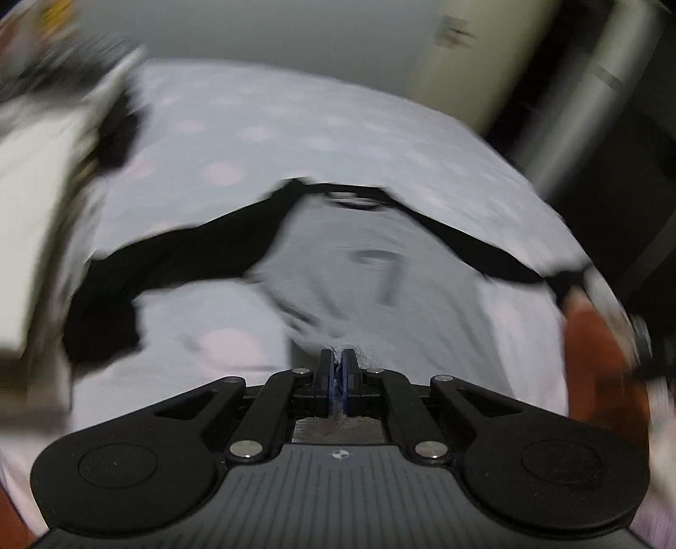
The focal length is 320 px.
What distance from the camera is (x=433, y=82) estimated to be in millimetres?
2001

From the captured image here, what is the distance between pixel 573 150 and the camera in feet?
5.530

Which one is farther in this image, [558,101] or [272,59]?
[558,101]

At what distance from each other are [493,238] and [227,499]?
70.8 centimetres

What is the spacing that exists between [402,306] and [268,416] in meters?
0.342

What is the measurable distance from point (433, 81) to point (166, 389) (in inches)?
102.74

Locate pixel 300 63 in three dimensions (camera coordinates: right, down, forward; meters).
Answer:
(-0.232, -1.452, 1.658)

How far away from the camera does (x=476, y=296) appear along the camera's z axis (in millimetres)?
466

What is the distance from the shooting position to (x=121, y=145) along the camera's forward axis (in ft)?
1.255

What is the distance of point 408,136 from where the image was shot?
0.879m

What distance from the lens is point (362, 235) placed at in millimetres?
463

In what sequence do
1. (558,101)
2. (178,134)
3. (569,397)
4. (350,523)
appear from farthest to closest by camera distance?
(558,101) > (178,134) > (569,397) > (350,523)

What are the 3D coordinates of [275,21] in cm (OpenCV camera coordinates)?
(-36.9, -161.5, 137.6)

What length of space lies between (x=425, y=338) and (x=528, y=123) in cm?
336.3

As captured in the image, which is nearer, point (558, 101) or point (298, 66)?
point (298, 66)

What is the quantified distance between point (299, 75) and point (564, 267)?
1.159 metres

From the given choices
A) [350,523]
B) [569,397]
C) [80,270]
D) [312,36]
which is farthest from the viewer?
[312,36]

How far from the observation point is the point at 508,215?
0.758 m

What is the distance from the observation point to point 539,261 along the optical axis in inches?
25.83

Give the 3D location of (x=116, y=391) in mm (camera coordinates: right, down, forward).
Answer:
(-206, 100, 226)

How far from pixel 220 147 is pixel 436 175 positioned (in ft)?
1.731

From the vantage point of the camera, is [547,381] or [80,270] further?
[547,381]

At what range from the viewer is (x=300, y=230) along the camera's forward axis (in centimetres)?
42.0
